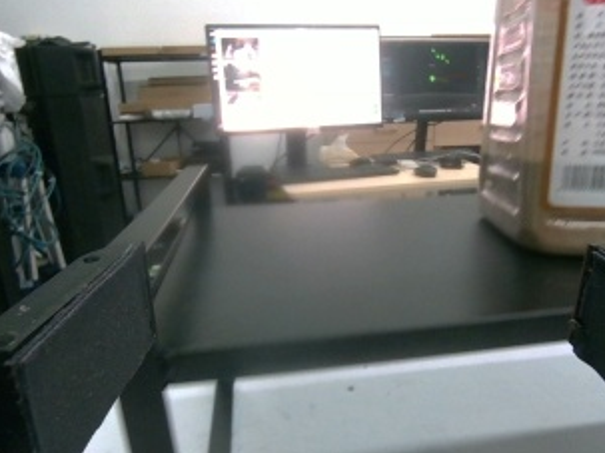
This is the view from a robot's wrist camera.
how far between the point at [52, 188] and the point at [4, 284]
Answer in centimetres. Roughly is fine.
I'd say 50 centimetres.
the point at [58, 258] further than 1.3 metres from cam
yes
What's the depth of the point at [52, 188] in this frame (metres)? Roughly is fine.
2.03 metres.
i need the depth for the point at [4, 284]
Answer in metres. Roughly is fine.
It's roughly 1.73 metres from the lens.
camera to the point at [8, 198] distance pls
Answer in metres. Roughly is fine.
I'd say 1.81 metres.
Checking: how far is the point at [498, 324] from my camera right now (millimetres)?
Around 149 millimetres.
